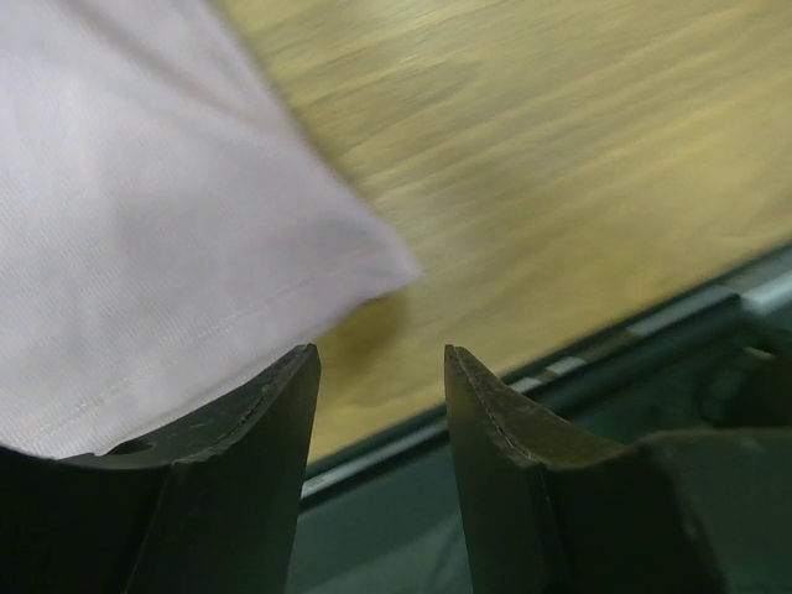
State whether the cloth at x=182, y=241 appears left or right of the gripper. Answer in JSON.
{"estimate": "left"}
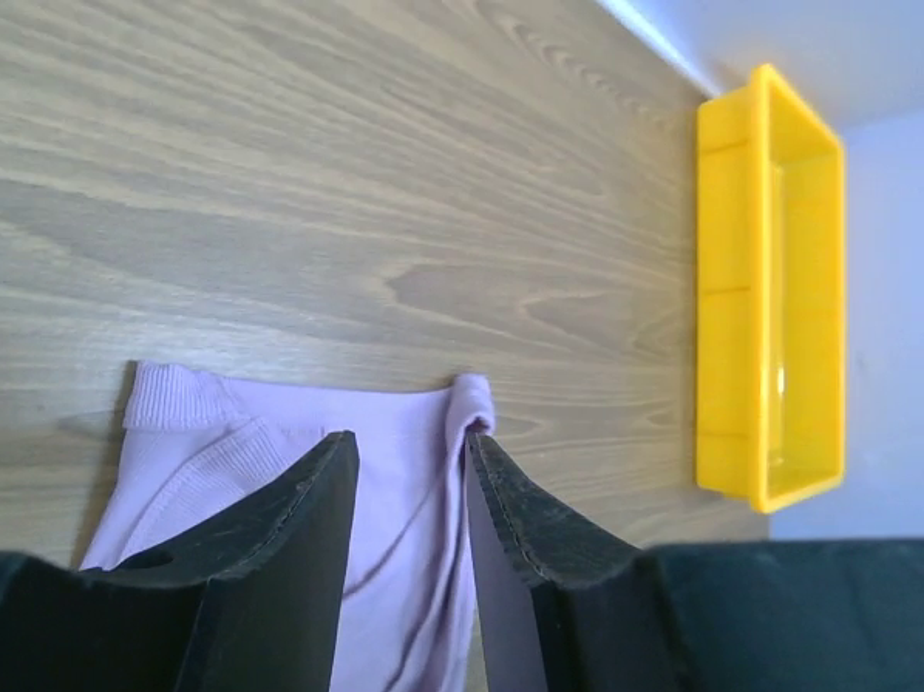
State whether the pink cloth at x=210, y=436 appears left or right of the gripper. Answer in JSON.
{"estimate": "left"}
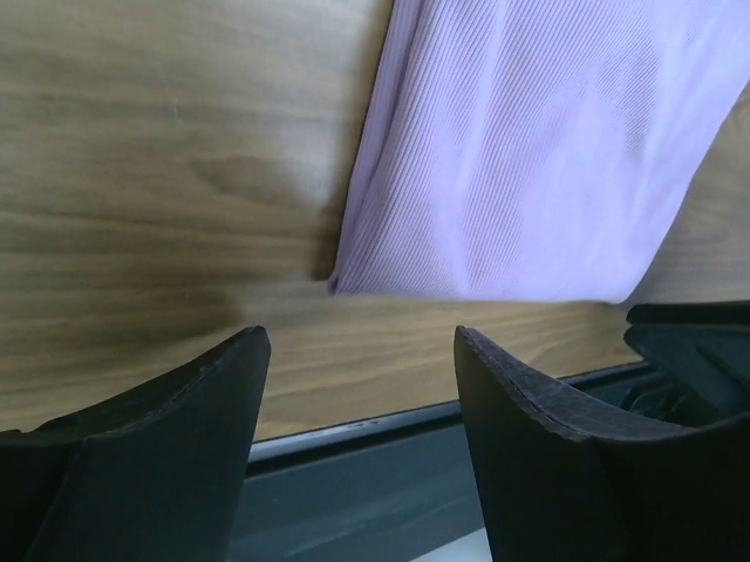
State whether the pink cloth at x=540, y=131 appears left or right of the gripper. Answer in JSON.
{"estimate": "right"}
